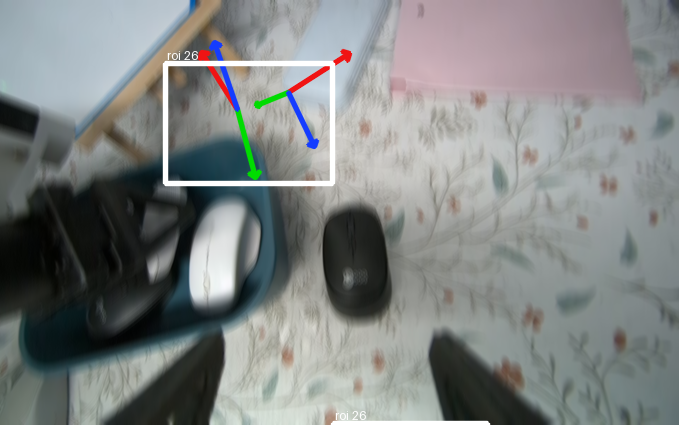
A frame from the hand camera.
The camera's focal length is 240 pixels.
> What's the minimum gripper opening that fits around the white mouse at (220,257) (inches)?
2.5 in
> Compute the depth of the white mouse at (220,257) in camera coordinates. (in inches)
9.1 in
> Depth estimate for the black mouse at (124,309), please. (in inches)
9.3 in
